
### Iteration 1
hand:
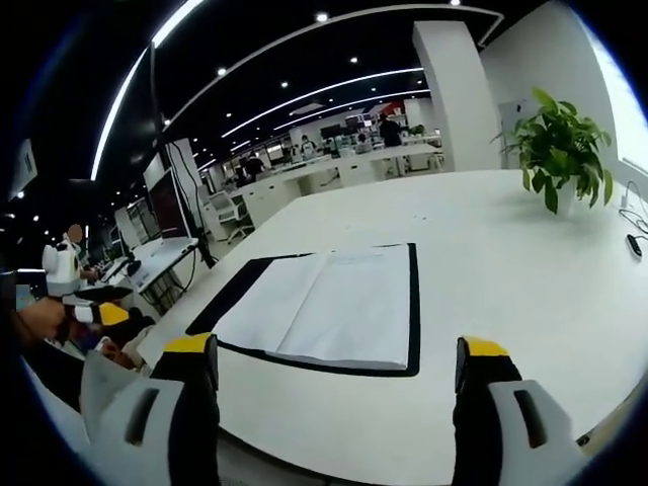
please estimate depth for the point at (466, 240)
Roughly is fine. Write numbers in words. forty-one centimetres
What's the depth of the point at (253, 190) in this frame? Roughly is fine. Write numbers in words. two hundred eighty-two centimetres

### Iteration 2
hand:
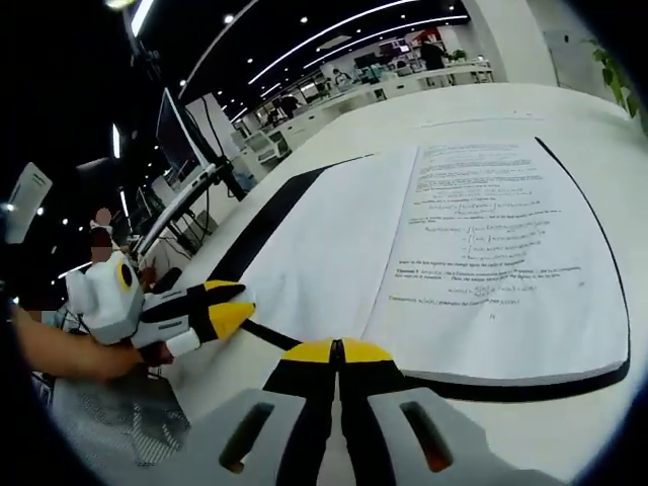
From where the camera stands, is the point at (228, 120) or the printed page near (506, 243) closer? the printed page near (506, 243)
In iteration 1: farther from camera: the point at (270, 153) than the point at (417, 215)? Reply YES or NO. YES

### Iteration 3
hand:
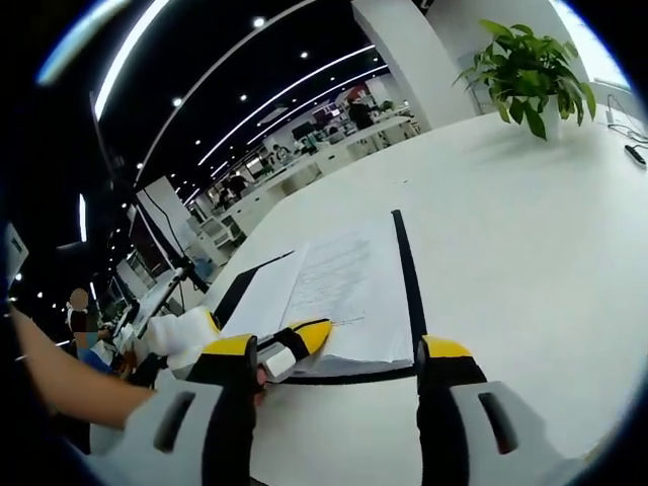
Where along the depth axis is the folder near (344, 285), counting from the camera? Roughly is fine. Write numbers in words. thirty centimetres
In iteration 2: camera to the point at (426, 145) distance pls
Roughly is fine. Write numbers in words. twenty-five centimetres

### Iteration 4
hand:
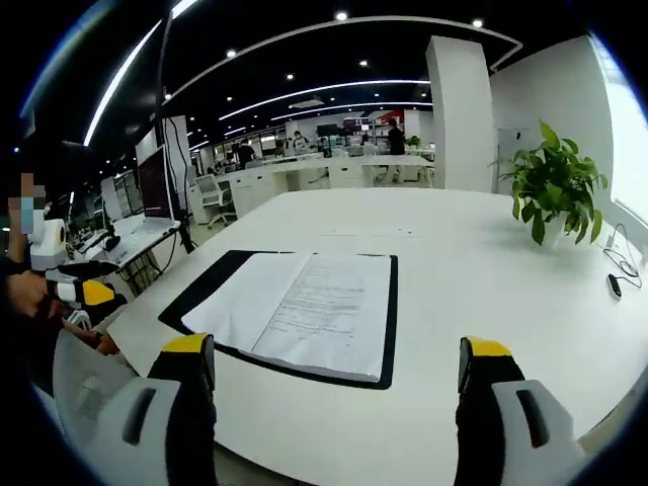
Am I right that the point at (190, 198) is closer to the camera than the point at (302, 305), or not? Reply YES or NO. NO
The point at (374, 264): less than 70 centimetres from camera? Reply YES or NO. YES
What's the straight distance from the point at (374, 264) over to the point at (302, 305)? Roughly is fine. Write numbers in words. eighteen centimetres
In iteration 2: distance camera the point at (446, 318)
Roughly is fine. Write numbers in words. ten centimetres

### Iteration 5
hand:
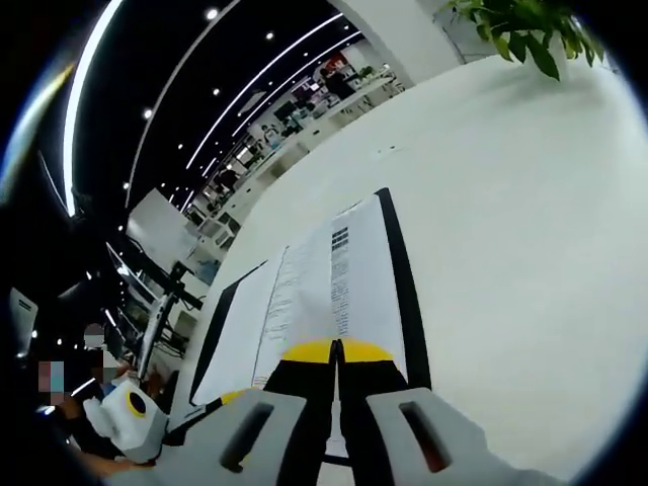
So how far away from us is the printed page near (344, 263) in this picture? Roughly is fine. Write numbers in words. twenty-four centimetres

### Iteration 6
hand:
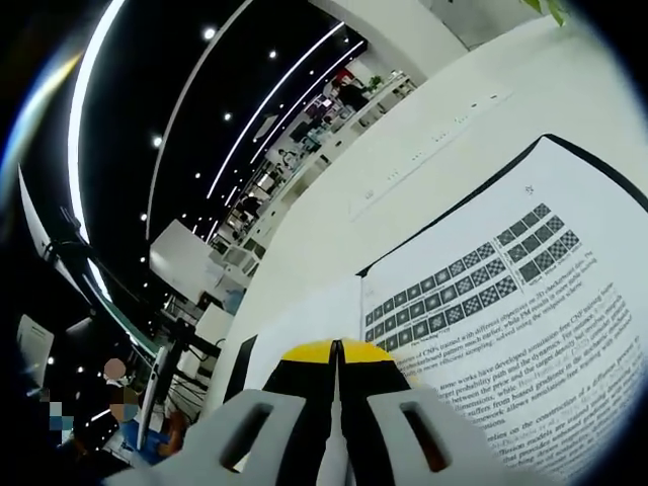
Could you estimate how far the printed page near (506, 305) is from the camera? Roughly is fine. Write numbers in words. six centimetres
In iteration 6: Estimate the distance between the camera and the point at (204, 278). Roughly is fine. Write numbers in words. three hundred eighty-seven centimetres
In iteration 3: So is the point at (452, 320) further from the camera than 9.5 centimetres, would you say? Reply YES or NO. YES
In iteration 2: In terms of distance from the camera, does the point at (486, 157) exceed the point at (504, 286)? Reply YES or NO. YES
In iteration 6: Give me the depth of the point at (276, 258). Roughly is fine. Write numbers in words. fifty-one centimetres
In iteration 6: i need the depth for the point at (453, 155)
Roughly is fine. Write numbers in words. seventeen centimetres
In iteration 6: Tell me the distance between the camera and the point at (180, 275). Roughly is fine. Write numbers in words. three hundred sixty-seven centimetres
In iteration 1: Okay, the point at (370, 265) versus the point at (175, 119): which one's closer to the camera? the point at (370, 265)
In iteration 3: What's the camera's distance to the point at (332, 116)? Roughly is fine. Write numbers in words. four hundred forty-six centimetres
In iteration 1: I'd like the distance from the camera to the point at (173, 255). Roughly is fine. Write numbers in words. fifty-two centimetres
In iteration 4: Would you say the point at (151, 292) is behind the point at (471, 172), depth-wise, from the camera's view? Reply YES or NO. NO
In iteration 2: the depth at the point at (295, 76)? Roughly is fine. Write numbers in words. four hundred thirty-three centimetres
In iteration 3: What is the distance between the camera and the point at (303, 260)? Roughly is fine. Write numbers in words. forty-two centimetres
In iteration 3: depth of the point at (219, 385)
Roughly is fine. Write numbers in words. eight centimetres
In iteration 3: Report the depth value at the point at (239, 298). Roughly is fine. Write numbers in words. forty-seven centimetres
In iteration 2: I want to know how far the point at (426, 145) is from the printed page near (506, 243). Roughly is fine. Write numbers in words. twenty-one centimetres
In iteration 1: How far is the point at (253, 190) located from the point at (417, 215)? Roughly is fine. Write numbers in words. two hundred seventy-one centimetres
